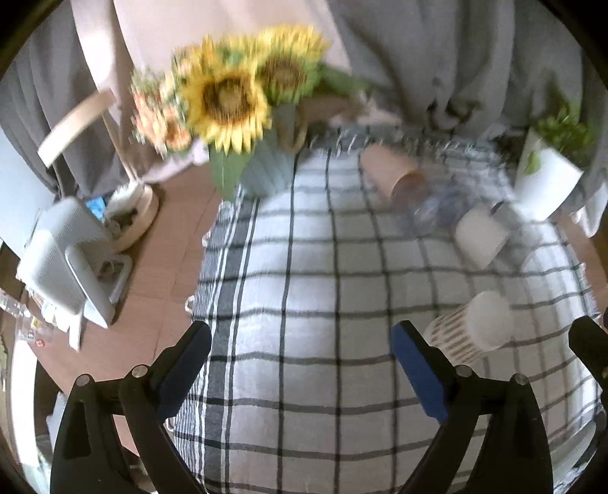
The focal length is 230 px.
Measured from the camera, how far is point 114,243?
0.35 m

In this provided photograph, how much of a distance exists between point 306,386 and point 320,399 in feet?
0.07

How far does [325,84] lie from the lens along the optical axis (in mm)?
272

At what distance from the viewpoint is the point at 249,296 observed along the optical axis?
11.19 inches

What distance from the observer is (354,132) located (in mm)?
415

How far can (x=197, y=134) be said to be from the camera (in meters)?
0.20

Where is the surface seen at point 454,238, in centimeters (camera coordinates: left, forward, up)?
(-22.6, 29.1, 2.9)

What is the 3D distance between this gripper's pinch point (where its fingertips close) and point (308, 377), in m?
0.13

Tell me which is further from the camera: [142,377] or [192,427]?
[192,427]

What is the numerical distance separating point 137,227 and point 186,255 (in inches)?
6.00

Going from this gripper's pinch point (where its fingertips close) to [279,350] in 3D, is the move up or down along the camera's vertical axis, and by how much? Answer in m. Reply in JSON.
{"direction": "down", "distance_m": 0.067}

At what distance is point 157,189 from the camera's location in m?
0.48

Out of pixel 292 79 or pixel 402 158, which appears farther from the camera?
pixel 402 158

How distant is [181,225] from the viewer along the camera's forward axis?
15.30 inches

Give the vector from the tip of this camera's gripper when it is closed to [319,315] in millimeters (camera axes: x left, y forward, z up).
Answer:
(-21, 130, -30)

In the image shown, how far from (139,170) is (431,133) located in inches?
27.76

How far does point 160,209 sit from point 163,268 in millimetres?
171

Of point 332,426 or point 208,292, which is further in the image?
point 208,292

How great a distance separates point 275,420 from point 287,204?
1.000ft

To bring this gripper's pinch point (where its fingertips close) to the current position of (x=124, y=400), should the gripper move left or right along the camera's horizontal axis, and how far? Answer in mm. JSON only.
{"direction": "left", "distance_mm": 57}

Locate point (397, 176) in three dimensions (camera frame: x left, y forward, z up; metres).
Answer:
(-0.130, 0.283, 0.110)

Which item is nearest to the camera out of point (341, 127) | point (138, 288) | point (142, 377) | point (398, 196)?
point (142, 377)

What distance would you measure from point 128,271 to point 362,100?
528mm

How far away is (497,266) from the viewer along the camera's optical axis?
0.25 m

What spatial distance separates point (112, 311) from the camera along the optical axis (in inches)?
11.09

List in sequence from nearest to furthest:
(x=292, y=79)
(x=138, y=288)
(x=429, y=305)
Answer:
(x=292, y=79) → (x=429, y=305) → (x=138, y=288)

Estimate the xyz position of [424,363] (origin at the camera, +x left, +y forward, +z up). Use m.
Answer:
(-0.048, 0.075, -0.040)
